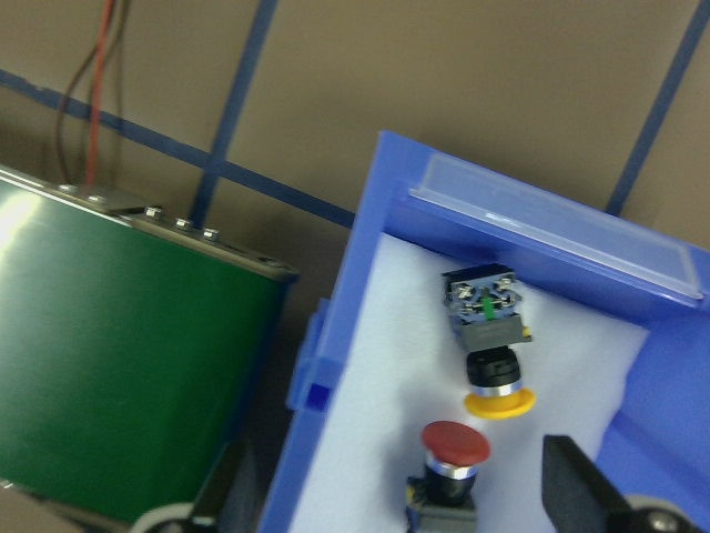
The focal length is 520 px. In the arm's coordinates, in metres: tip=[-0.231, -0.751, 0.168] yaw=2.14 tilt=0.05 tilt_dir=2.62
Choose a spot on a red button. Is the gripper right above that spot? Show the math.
Red button: pixel (455, 443)
Where the gripper would land: (368, 345)
Gap right in the image ≈ 0.045 m
Gap up in the image ≈ -0.050 m
Image right, in the arm's axes = (cos(yaw), sin(yaw)) = (cos(2.14), sin(2.14)) = (-0.539, 0.842)
Image up, in the arm's axes = (-sin(yaw), cos(yaw)) = (-0.842, -0.539)
Move = gap right × image right + gap up × image up = 0.045 × (-0.539, 0.842) + (-0.050) × (-0.842, -0.539) = (0.018, 0.065) m
Goal = tip + move = (-0.231, -0.751) + (0.018, 0.065) = (-0.213, -0.686) m
Distance to move = √(0.018² + 0.065²) = 0.067 m
Lined up (within 0.02 m)? 0.067 ≥ 0.02, so no
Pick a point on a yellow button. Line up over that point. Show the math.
Yellow button: pixel (498, 403)
Where the gripper would land: (368, 345)
Gap right in the image ≈ 0.070 m
Gap up in the image ≈ -0.031 m
Image right, in the arm's axes = (cos(yaw), sin(yaw)) = (cos(2.14), sin(2.14)) = (-0.539, 0.842)
Image up, in the arm's axes = (-sin(yaw), cos(yaw)) = (-0.842, -0.539)
Move = gap right × image right + gap up × image up = 0.070 × (-0.539, 0.842) + (-0.031) × (-0.842, -0.539) = (-0.012, 0.076) m
Goal = tip + move = (-0.231, -0.751) + (-0.012, 0.076) = (-0.243, -0.675) m
Distance to move = √((-0.012)² + 0.076²) = 0.077 m
Lined up before moving (within 0.02 m)? 0.077 ≥ 0.02, so no
